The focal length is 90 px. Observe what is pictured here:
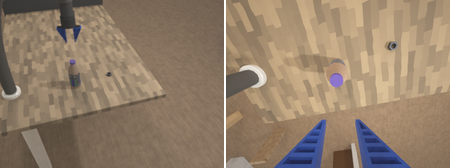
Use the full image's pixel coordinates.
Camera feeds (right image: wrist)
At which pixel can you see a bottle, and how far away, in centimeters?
(336, 69), 23.0 centimeters

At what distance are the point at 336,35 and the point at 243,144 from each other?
2749mm

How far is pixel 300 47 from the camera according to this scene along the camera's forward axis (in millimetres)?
340

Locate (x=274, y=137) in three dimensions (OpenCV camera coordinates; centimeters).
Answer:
(-100.6, 85.8, 150.2)

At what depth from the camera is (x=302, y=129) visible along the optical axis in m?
1.693

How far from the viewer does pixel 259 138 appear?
1.779m

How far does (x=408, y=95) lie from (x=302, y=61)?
46.3cm

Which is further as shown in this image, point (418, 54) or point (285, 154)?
point (285, 154)

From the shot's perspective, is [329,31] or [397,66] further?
[397,66]

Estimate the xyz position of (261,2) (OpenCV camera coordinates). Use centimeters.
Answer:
(-23.5, -25.1, 29.2)

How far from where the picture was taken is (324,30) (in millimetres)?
319

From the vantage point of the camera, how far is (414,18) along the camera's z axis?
0.305m

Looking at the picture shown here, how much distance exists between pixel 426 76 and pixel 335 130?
1623mm

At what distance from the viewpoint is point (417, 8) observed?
294mm

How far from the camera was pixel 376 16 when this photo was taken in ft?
0.993

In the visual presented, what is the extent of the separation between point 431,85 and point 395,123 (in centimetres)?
153.9

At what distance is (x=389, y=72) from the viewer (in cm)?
37.2

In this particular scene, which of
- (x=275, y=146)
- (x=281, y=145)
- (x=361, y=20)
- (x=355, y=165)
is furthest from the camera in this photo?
(x=281, y=145)

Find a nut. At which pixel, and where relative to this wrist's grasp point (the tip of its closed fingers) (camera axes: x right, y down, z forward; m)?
(394, 47), offset (0.195, -0.172, 0.221)
